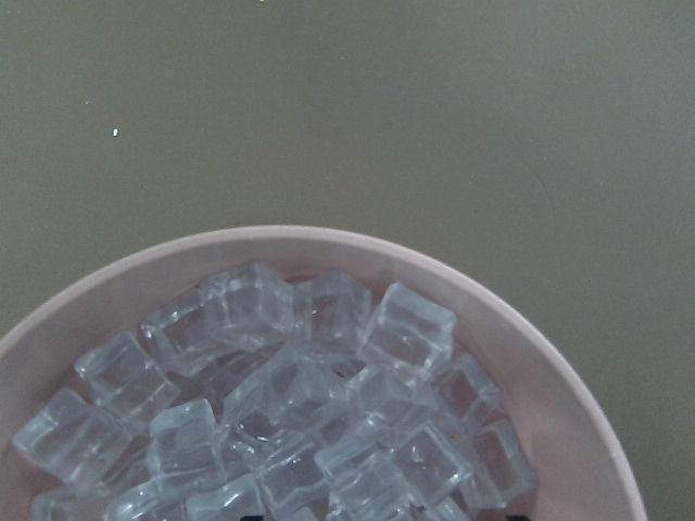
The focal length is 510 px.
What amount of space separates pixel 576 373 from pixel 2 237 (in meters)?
0.27

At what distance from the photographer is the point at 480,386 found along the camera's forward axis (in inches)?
7.86

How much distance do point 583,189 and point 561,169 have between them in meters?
0.01

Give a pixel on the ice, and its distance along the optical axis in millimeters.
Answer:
(315, 401), 180 millimeters

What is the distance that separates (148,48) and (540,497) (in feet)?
0.85

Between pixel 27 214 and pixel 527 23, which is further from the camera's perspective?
pixel 527 23

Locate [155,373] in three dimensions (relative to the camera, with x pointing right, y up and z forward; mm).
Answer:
(-68, -39, 179)

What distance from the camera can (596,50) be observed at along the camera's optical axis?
24.9cm

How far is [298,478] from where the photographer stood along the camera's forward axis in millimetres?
173

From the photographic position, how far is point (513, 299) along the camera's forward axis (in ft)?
0.77

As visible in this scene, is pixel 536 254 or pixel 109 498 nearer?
pixel 109 498

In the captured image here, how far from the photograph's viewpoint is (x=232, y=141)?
0.774 ft

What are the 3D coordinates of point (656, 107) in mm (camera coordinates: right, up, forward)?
(152, 77, 248)

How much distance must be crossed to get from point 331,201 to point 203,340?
89mm

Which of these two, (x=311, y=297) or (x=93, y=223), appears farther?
(x=93, y=223)

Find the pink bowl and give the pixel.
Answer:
(592, 435)

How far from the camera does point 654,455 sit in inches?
9.10

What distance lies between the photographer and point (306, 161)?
23.7 centimetres

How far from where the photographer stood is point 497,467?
191 mm
